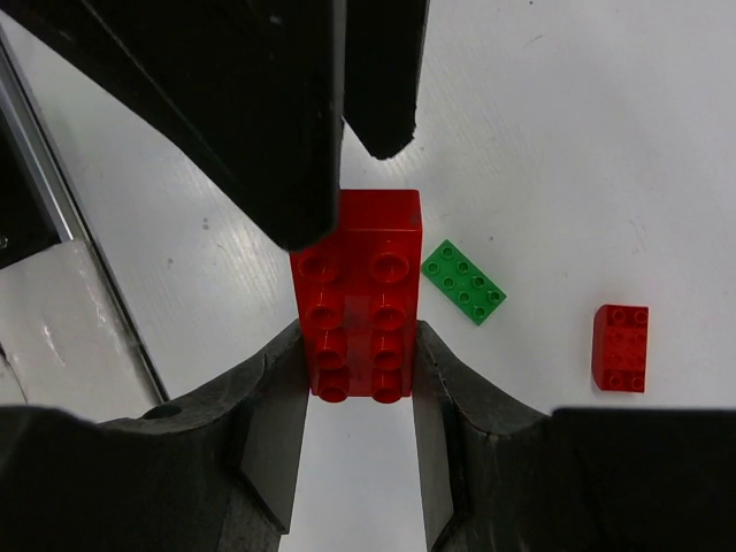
Prompt: Do you know how wide the green lego at 449,269 is?
Response: around 3 centimeters

Prompt: How far should the jaws open to grab the red lego at 357,281?
Response: around 3 centimeters

Prompt: Can u tell how long the green lego at 449,269 is
Response: around 6 centimeters

Prompt: I want to know how far the red lego at 357,281 is from the camera.
Response: around 11 centimeters

Prompt: What's the as-the-crow-flies distance from the red lego at 357,281 to the green lego at 449,269?
Response: around 24 centimeters

